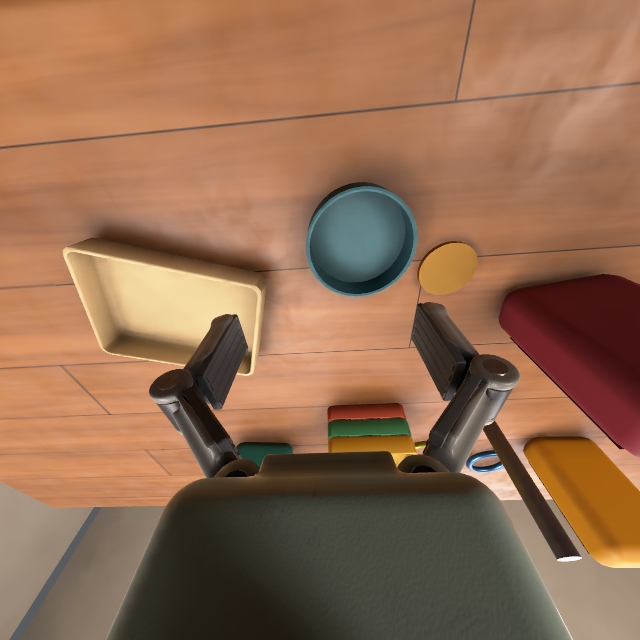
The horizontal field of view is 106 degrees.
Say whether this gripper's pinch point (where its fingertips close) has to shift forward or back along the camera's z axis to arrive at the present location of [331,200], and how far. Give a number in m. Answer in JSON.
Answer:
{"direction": "forward", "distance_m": 0.034}

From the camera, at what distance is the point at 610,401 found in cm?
14.8

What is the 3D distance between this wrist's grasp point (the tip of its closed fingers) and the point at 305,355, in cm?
16.6

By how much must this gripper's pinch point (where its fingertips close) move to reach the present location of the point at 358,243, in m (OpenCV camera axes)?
(0.030, -0.071, 0.075)

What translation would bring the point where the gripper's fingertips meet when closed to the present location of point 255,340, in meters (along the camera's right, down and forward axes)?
(-0.069, 0.018, 0.106)

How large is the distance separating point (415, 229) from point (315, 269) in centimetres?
8.3

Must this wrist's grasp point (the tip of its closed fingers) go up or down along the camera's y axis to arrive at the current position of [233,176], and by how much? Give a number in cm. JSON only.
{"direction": "up", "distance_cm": 11.4}

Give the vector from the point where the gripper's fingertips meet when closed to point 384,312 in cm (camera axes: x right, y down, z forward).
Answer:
(6.5, -1.1, 12.1)

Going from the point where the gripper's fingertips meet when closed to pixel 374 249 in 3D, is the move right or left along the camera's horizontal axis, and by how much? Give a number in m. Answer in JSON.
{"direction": "right", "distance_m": 0.045}

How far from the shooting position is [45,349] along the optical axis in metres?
0.294

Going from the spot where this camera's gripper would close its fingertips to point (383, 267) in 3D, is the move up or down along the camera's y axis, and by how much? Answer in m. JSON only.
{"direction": "up", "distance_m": 0.052}

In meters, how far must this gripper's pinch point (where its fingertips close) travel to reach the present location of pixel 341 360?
0.172

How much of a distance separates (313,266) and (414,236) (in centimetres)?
8.2

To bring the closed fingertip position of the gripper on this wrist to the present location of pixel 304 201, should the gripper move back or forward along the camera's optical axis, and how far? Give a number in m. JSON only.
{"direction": "forward", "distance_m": 0.059}

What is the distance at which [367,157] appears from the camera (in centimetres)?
17.7

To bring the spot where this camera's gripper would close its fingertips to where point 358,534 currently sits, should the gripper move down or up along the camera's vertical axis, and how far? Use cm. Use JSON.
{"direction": "down", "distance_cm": 3.5}

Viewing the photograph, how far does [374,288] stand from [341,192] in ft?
0.278

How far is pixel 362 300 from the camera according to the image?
0.816 ft

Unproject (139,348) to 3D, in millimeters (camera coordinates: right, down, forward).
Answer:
(-201, 32, 267)

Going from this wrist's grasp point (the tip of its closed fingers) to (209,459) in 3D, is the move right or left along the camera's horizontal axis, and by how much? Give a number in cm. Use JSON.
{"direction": "left", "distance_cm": 3.8}
